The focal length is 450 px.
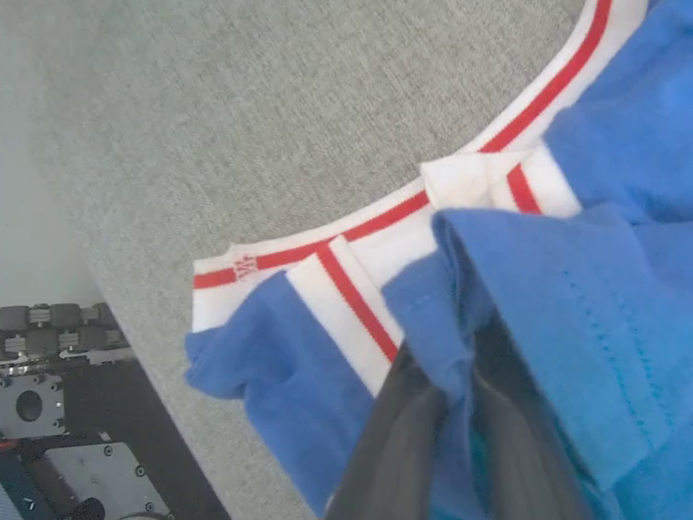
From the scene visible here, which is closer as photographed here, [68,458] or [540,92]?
[540,92]

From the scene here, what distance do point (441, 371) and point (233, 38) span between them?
138 millimetres

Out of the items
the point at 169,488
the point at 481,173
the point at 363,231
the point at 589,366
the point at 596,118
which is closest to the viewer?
the point at 589,366

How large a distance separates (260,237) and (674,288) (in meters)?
0.12

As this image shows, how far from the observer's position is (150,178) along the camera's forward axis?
17.5 cm

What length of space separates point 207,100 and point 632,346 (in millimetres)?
151

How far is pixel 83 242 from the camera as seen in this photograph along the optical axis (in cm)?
19.0

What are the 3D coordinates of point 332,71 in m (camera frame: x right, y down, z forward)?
(-0.004, -0.060, 0.147)

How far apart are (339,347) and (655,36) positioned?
4.33 inches

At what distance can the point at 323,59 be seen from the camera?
0.487ft

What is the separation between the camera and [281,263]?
14.1 centimetres

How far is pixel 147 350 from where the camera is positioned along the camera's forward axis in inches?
6.98

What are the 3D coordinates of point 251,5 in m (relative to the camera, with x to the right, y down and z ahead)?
(-0.031, -0.085, 0.159)

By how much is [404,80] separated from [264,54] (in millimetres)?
49

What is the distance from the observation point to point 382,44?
14.2cm

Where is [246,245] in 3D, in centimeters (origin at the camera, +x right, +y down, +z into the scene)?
(-2.9, -0.4, 14.6)

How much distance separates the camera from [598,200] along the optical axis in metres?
0.09

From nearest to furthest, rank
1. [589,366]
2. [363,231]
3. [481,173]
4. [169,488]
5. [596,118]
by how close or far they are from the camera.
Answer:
1. [589,366]
2. [596,118]
3. [481,173]
4. [363,231]
5. [169,488]

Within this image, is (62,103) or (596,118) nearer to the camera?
(596,118)

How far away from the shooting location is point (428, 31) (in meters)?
0.14

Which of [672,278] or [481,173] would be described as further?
[481,173]

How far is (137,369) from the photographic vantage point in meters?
0.19
